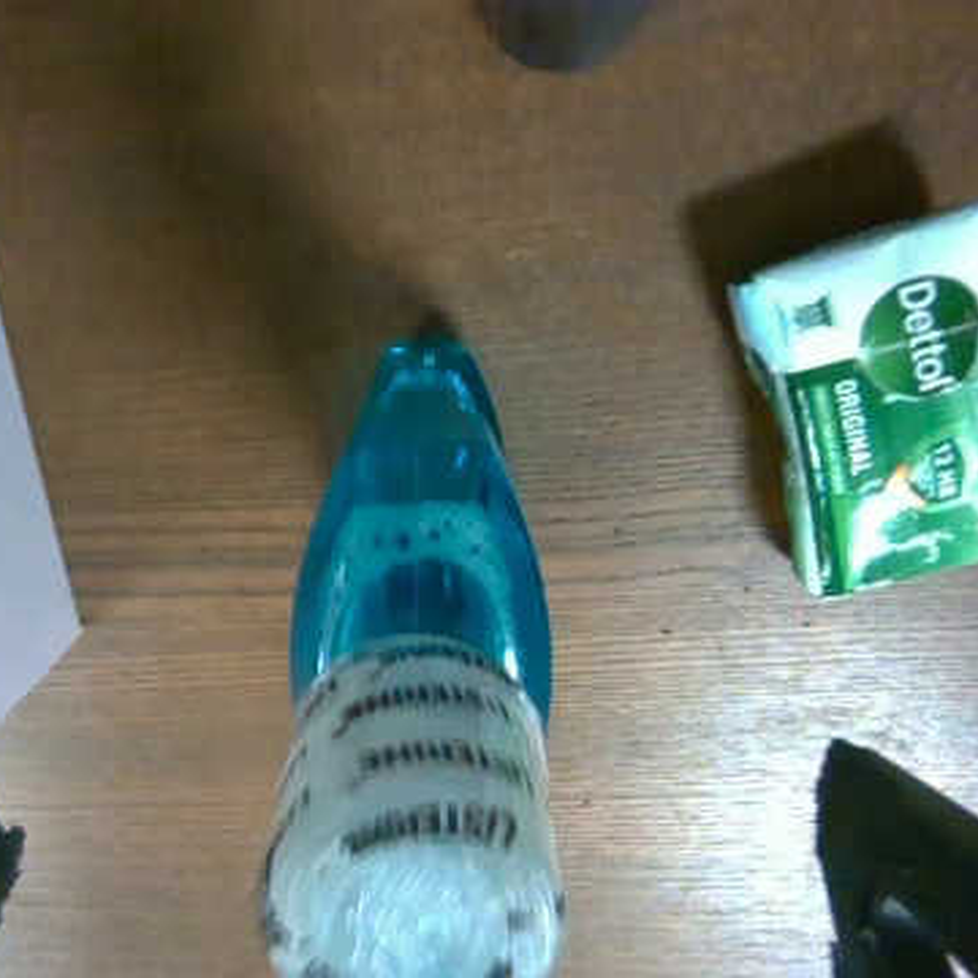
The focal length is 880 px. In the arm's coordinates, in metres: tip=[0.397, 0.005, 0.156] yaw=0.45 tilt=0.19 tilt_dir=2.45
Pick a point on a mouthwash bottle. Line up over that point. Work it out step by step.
Mouthwash bottle: pixel (408, 873)
Spot straight below the gripper: (365, 809)
Offset right in the picture ≈ 0.005 m
Offset up in the picture ≈ 0.001 m
Picture right, in the arm's axes = (cos(yaw), sin(yaw)) = (cos(0.45), sin(0.45)) = (0.900, 0.435)
Picture up, in the arm's axes = (-sin(yaw), cos(yaw)) = (-0.435, 0.900)
Move = offset right · picture right + offset up · picture up = 0.005 · (0.900, 0.435) + 0.001 · (-0.435, 0.900) = (0.004, 0.003) m
New position = tip + move = (0.397, 0.005) + (0.004, 0.003) = (0.401, 0.008) m
Length of the move = √(0.004² + 0.003²) = 0.005 m
Lined up to begin with (within 0.02 m)? 0.005 < 0.02, so yes
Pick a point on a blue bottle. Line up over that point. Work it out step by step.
Blue bottle: pixel (419, 560)
Spot straight below the gripper: (365, 809)
Offset right in the picture ≈ 0.005 m
Offset up in the picture ≈ 0.019 m
Picture right, in the arm's axes = (cos(yaw), sin(yaw)) = (cos(0.45), sin(0.45)) = (0.900, 0.435)
Picture up, in the arm's axes = (-sin(yaw), cos(yaw)) = (-0.435, 0.900)
Move = offset right · picture right + offset up · picture up = 0.005 · (0.900, 0.435) + 0.019 · (-0.435, 0.900) = (-0.004, 0.019) m
New position = tip + move = (0.397, 0.005) + (-0.004, 0.019) = (0.393, 0.024) m
Length of the move = √((-0.004)² + 0.019²) = 0.019 m
Lined up to begin with (within 0.02 m)? 0.019 < 0.02, so yes
